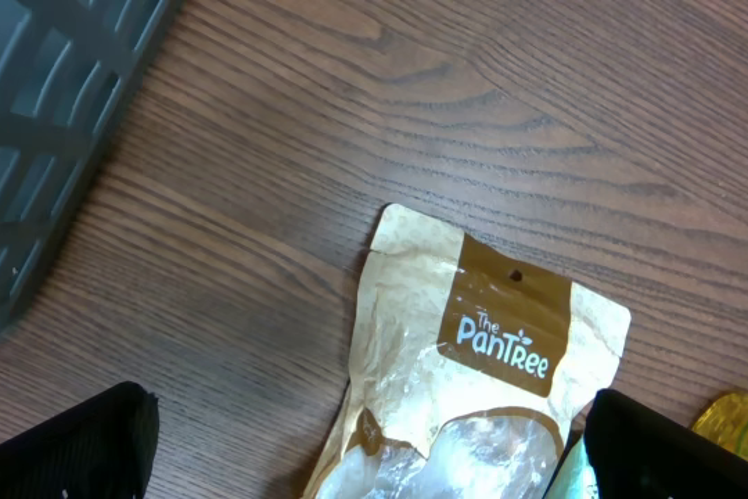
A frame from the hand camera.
In the approach direction, what's the distance between the fingertips and the tan Pantree pouch?
A: 8.0 in
B: 4.1 in
C: 31.2 in
D: 15.8 in
=> B
In order to align with the tan Pantree pouch, should the arm translate left or right?
A: right
B: left
=> A
